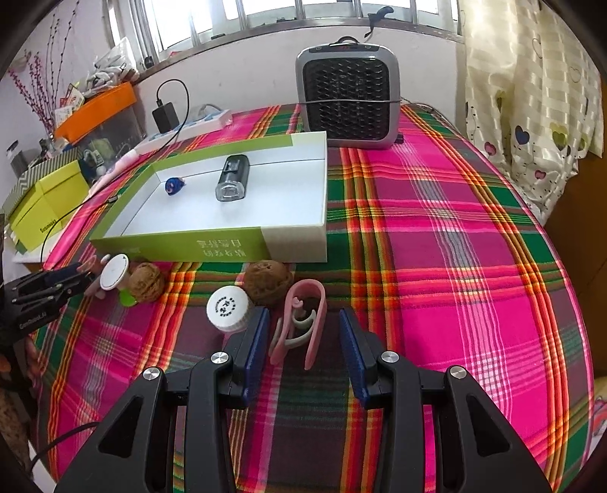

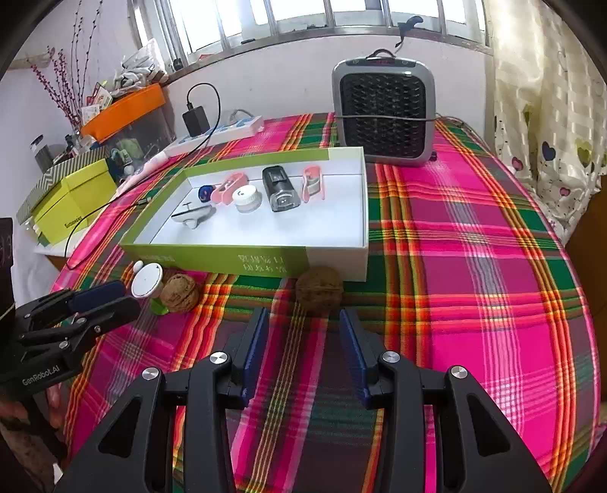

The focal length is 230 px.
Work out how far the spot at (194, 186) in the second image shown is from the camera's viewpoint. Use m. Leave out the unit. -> 0.300
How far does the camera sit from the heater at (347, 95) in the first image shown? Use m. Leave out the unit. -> 0.204
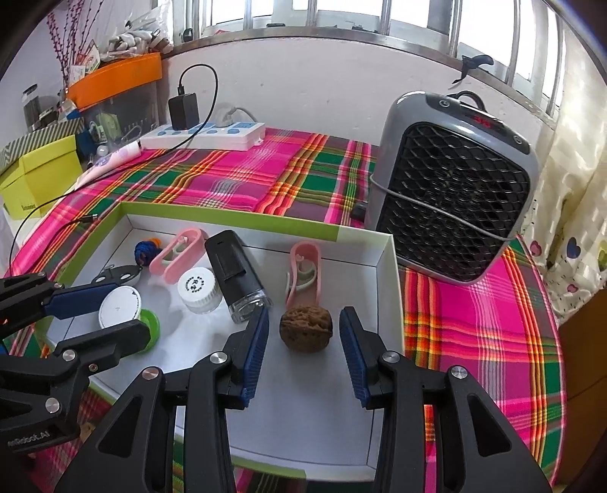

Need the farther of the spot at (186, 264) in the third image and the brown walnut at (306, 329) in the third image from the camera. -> spot at (186, 264) in the third image
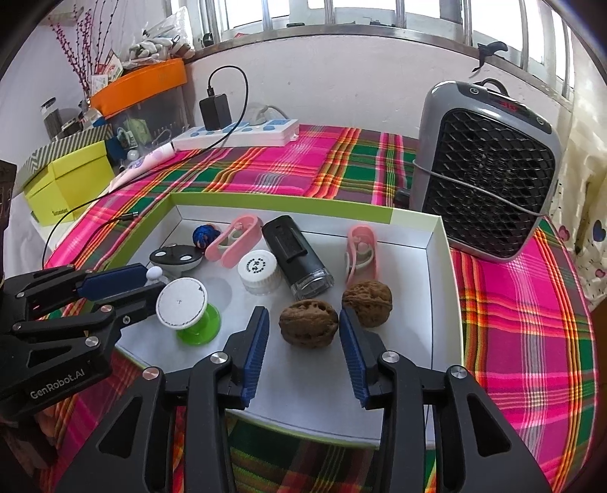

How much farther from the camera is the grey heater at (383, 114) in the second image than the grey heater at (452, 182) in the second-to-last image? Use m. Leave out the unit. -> 0.092
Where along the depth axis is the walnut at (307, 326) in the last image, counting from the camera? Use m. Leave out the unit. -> 0.115
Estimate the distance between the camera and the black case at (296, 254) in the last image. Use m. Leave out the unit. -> 0.148
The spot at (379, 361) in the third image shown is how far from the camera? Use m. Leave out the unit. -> 0.075
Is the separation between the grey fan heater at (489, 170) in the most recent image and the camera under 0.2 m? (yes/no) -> Yes
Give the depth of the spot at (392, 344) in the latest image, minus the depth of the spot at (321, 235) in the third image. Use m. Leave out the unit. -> -0.037
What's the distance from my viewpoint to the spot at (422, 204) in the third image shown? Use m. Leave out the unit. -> 0.131
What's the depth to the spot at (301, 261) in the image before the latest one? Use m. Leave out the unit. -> 0.156
